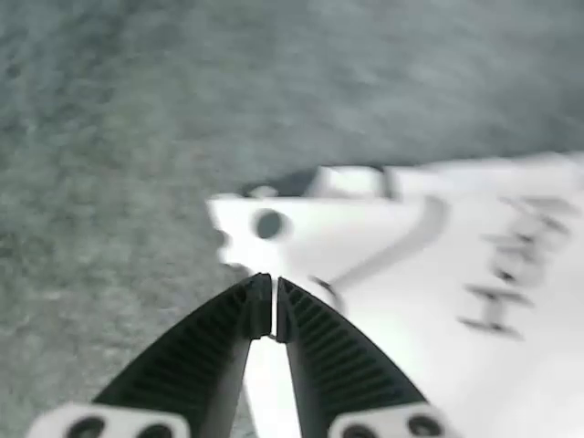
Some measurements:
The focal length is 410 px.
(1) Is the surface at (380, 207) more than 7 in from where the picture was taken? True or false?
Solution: false
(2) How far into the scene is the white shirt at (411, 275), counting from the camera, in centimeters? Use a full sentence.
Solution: Along the camera's viewing axis, the white shirt at (411, 275) is 15.7 cm out.
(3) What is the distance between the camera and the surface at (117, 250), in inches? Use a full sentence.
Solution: In camera coordinates, the surface at (117, 250) has a depth of 6.0 in.
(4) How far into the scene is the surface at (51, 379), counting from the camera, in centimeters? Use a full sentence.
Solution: The range from the camera to the surface at (51, 379) is 17.6 cm.
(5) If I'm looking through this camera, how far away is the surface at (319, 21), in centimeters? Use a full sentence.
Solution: The surface at (319, 21) is at a depth of 12.2 cm.
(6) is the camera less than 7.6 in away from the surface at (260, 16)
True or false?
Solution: true
